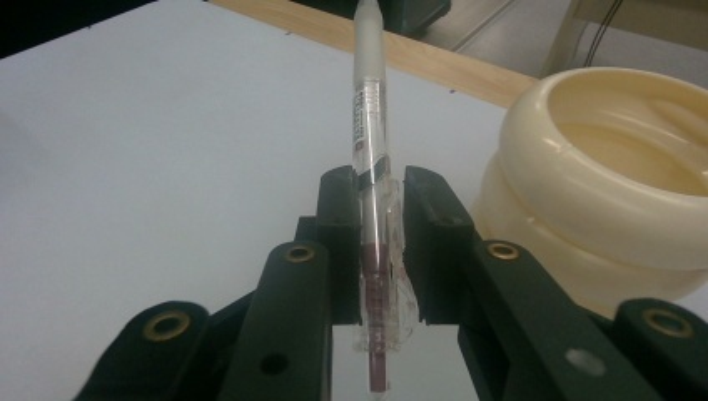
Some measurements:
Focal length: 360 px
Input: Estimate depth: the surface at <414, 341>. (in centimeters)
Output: 18.5 centimetres
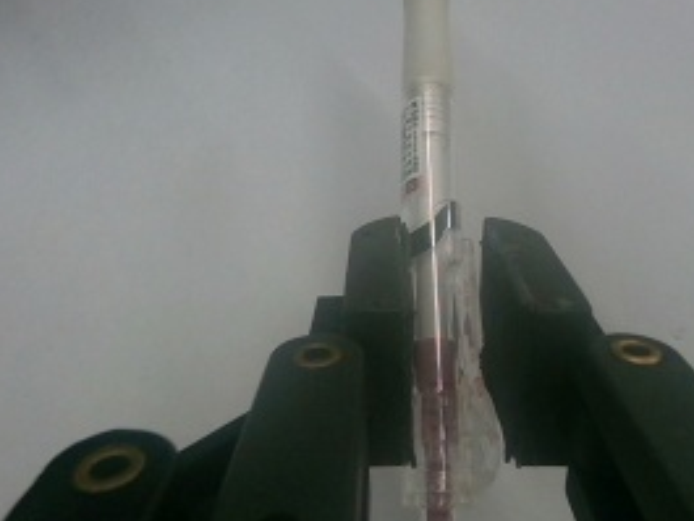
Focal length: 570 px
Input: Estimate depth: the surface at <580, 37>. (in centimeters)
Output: 20.7 centimetres
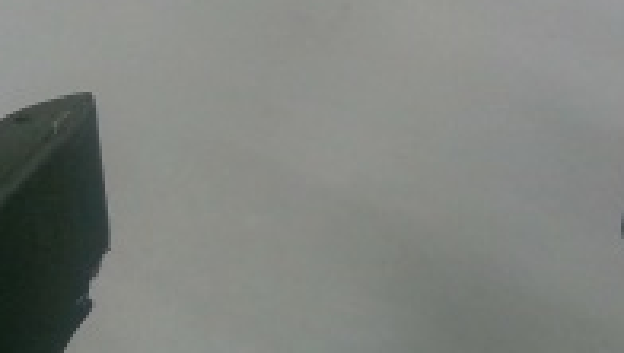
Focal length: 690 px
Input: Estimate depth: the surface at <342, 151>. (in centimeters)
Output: 15.5 centimetres
